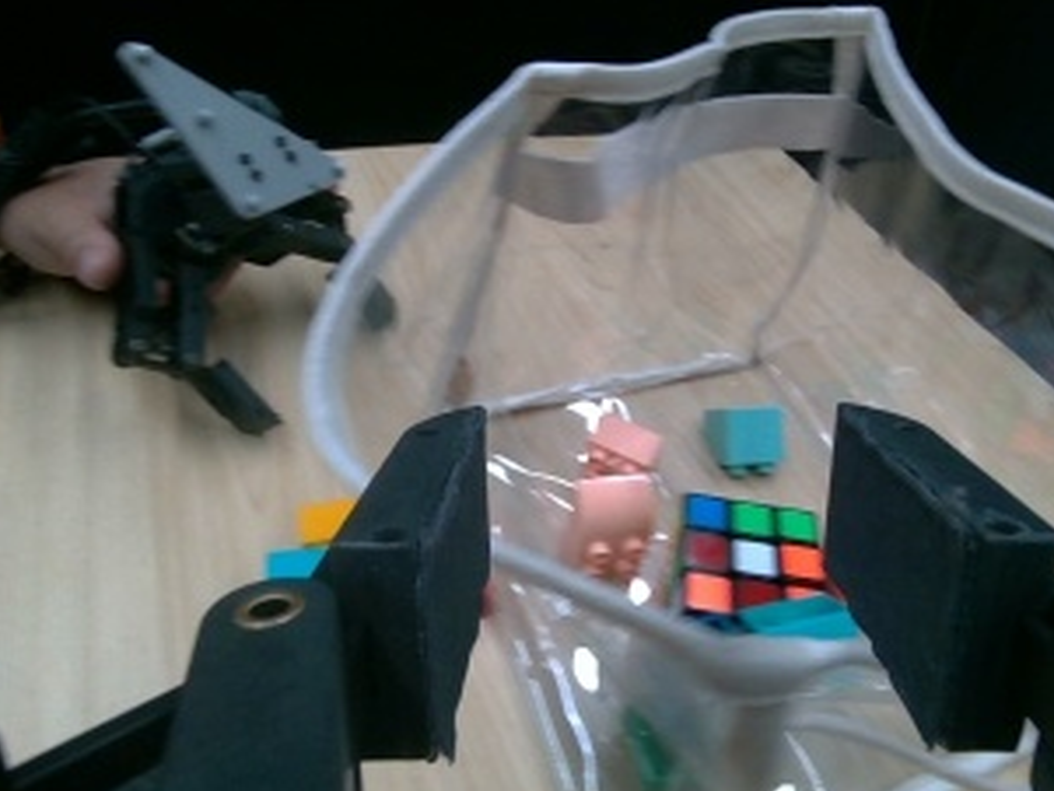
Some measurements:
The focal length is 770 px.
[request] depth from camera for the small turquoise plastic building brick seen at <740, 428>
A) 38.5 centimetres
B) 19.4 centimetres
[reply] A
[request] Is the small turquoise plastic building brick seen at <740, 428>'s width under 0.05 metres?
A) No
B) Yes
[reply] B
